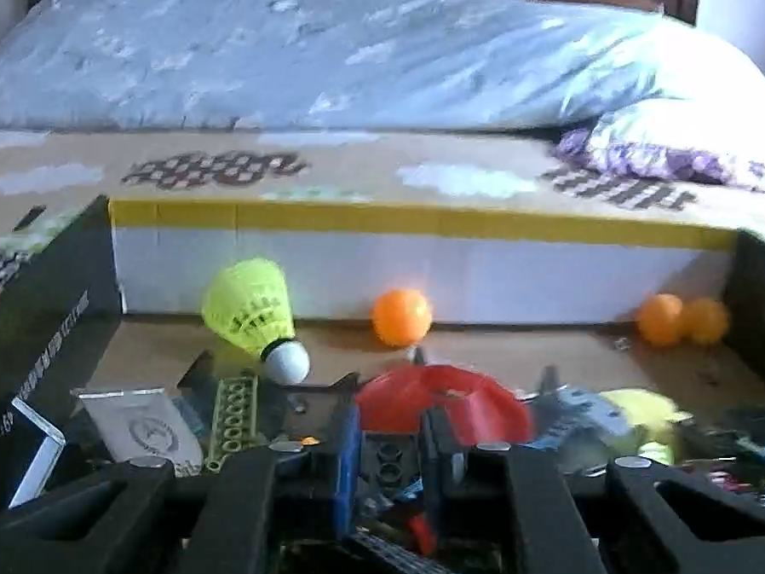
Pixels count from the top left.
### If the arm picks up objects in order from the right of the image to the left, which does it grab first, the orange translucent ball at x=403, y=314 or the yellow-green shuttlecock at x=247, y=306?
the orange translucent ball

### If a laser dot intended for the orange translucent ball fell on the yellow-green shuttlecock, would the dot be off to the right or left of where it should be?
left

